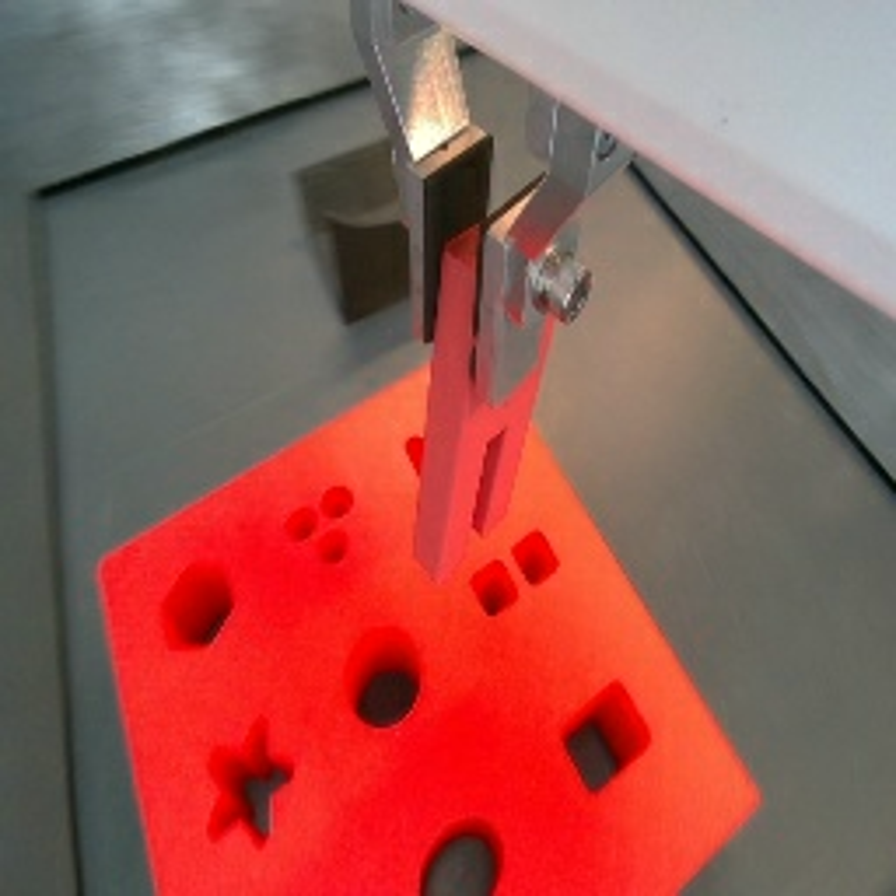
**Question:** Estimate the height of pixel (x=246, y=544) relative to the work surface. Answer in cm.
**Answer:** 5 centimeters.

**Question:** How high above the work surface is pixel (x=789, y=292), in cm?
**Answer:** 2 centimeters.

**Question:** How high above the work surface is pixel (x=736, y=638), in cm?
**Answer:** 0 centimeters.

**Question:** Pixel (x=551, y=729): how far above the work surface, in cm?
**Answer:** 5 centimeters.

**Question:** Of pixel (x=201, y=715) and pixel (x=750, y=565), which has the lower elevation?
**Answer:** Pixel (x=750, y=565).

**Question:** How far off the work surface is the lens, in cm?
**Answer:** 30 centimeters.

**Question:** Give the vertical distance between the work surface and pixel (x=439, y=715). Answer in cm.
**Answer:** 5 centimeters.

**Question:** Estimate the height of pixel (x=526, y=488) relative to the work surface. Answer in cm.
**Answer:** 5 centimeters.

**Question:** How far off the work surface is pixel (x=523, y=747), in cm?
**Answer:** 5 centimeters.

